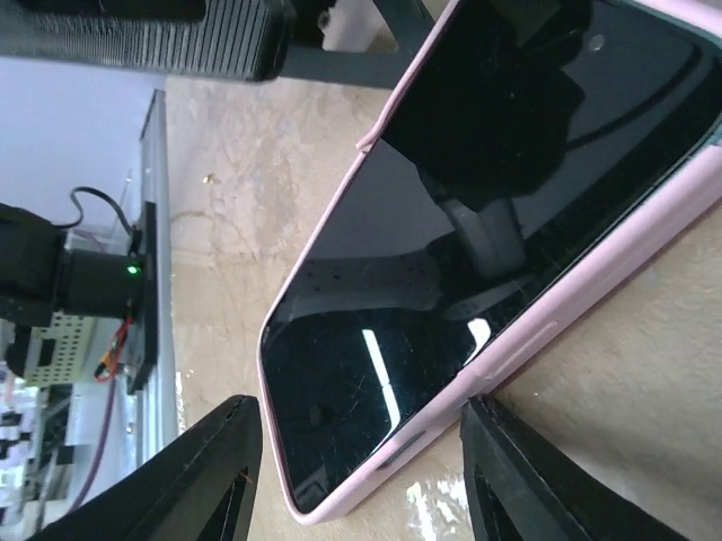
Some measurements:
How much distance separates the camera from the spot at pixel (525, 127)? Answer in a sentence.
Along the camera's viewing axis, the spot at pixel (525, 127) is 8.5 cm out.

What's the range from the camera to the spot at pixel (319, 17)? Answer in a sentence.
Looking through the camera, the spot at pixel (319, 17) is about 15.8 cm away.

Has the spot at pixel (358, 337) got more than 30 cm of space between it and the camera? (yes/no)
No

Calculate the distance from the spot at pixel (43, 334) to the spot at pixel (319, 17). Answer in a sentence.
A straight line from the spot at pixel (43, 334) to the spot at pixel (319, 17) would be 75.9 cm long.

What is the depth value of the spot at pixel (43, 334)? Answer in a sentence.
The spot at pixel (43, 334) is at a depth of 69.9 cm.

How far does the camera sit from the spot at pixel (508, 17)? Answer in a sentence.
Measured from the camera, the spot at pixel (508, 17) is 9.2 cm away.

